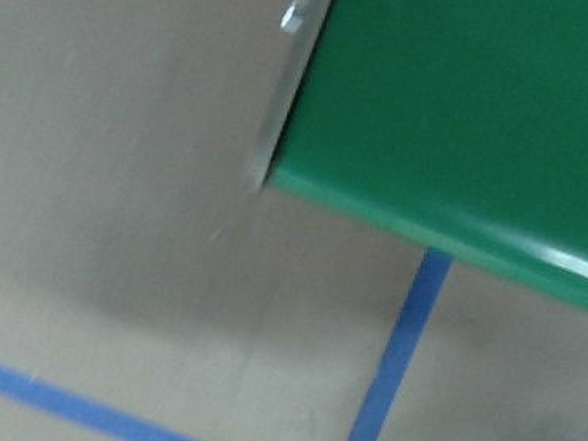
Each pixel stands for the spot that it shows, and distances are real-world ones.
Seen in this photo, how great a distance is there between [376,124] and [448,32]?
0.029 meters

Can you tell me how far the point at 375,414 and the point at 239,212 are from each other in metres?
0.087

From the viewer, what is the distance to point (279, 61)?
0.837 ft

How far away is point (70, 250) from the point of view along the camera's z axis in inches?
10.22

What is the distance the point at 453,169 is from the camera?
18.4cm

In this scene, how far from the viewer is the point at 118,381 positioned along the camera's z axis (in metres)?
0.261

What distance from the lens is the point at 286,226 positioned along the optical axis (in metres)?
0.257

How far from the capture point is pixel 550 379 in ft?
0.841

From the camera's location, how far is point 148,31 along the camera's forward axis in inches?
10.08

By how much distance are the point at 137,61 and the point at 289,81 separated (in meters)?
0.088

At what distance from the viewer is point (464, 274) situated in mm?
255

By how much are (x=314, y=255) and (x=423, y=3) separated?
101 millimetres

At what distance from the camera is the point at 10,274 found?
0.854 ft

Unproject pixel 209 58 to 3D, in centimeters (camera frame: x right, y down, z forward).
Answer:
(-2.8, -5.5, 25.6)

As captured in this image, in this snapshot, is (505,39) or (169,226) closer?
(505,39)

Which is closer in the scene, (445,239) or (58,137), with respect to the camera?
(445,239)

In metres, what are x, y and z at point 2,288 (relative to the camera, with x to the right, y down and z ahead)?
(-0.101, 0.024, 0.261)

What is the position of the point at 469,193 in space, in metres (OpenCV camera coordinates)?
(0.044, -0.007, 0.184)

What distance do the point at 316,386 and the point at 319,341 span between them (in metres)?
0.016

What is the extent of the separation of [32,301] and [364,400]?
121mm

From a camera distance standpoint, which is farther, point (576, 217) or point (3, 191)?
point (3, 191)
